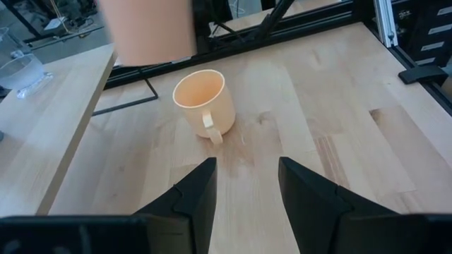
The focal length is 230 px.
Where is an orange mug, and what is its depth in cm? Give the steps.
Position in the image: (201, 94)
Edge pixels: (189, 75), (227, 131)
Size in pixels = √((227 − 189)² + (131 − 75)²) = 68 px
Actual size ≈ 11.4 cm
Distance = focal length × actual size ÷ size in pixels = 230 × 11.4 ÷ 68 = 38.6 cm
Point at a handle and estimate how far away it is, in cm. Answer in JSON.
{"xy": [214, 133], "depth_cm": 33.6}
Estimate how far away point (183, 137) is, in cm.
42.6
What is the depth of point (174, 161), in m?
0.395
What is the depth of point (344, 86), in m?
0.399
